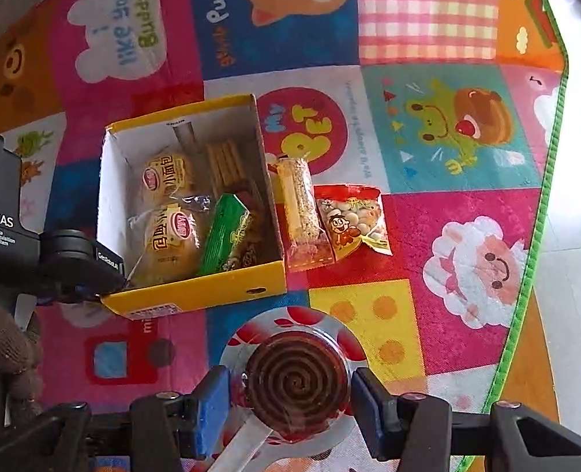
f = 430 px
Estimate how far from the lens point (195, 259) is. No need to be exact. Spell it out. thirty-seven centimetres
What's the range from the camera to point (580, 123)? No need to be exact. Spell it out. one hundred twenty-two centimetres
How far off is point (121, 28) from whoever took this picture? No need to be exact. Spell it out. forty-seven centimetres
I want to know how far point (577, 364) is from the camera. No need to be exact. Spell it out. eighty-seven centimetres
